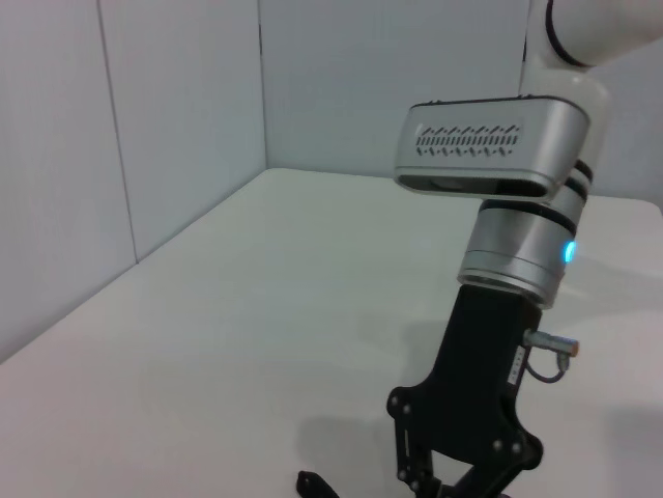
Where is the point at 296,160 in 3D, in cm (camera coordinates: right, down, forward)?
(-4.5, -15.0, 103.1)

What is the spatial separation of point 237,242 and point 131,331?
8.57 inches

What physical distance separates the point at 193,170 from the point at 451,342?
55.1cm

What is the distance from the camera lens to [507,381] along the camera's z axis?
33.0 centimetres

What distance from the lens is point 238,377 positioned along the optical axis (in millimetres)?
538

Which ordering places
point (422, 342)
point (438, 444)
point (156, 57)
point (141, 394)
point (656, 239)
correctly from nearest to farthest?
point (438, 444)
point (141, 394)
point (422, 342)
point (156, 57)
point (656, 239)

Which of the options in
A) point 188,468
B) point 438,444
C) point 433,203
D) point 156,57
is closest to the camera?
point 438,444

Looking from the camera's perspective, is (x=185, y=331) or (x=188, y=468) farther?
(x=185, y=331)

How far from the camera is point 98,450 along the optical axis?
45.9 centimetres

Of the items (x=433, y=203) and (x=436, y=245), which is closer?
(x=436, y=245)

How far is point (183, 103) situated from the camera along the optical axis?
30.49 inches

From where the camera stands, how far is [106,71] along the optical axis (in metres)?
0.632

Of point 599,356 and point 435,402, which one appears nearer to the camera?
point 435,402

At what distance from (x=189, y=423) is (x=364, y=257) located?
1.067 feet

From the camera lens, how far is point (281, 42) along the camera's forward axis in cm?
95.0

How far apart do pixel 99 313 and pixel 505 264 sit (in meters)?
0.434

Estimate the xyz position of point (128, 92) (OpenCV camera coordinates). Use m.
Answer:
(-0.206, -0.168, 0.671)

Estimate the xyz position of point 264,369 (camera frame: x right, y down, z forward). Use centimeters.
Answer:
(-5.2, 10.2, 54.7)

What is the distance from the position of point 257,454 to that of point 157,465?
6.9cm

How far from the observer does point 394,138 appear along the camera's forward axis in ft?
3.184

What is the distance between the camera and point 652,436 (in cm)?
47.3

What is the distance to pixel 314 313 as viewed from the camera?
2.066ft

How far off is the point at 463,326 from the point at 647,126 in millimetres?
671
